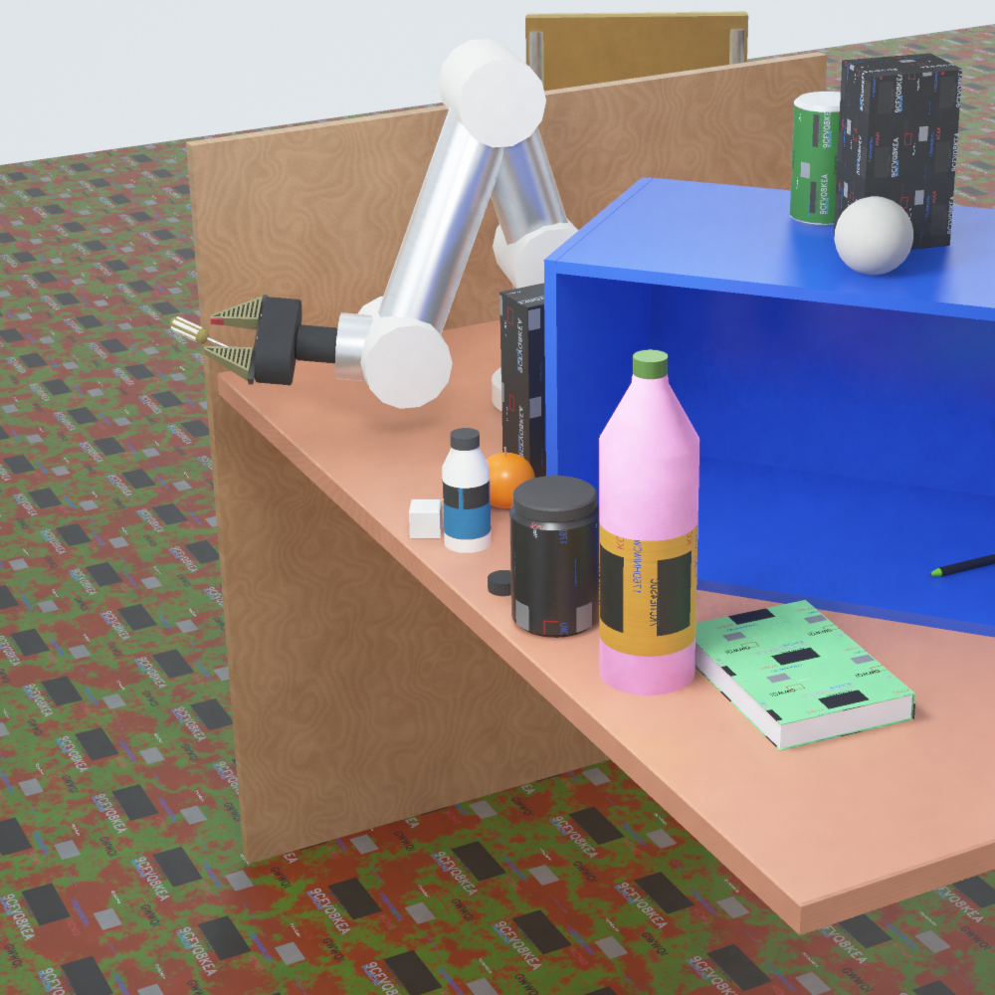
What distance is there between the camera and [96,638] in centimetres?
362.5

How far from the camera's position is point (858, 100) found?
201.6 cm

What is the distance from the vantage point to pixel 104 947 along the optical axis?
283.5 cm

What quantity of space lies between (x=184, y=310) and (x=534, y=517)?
3256mm

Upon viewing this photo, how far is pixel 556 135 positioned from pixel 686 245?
2.489 feet

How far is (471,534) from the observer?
2.214 m

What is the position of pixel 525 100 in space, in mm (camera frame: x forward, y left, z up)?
(2385, -31, 440)

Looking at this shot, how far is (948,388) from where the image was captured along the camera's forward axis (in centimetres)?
226.7

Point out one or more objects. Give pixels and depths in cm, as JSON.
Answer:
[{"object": "box", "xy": [900, 138], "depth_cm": 201.3}, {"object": "book", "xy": [799, 676], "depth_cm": 192.0}]

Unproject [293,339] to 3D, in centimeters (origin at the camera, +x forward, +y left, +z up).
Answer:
(243.1, 23.1, 17.8)

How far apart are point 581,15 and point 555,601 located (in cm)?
227.1

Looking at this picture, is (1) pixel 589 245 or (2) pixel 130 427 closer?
(1) pixel 589 245

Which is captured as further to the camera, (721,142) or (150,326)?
(150,326)

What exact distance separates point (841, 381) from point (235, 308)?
0.699 meters

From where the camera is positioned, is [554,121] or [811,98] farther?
[554,121]

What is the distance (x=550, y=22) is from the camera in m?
4.065

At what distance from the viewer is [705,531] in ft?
7.315

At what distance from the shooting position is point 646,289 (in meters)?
2.333
